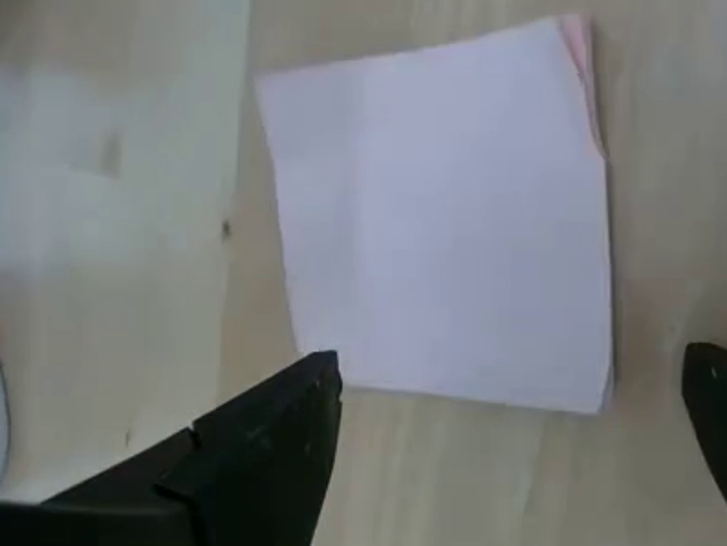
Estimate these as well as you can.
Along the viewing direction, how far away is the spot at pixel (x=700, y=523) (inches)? 4.2 inches.
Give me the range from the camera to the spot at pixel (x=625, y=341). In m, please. Estimated at 0.109 meters.
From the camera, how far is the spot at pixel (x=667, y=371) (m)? Roughly 0.105 meters.
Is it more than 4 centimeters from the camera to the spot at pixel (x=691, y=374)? yes
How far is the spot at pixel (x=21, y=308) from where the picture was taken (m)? Roughly 0.238 meters from the viewpoint.
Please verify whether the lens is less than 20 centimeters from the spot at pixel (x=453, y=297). yes
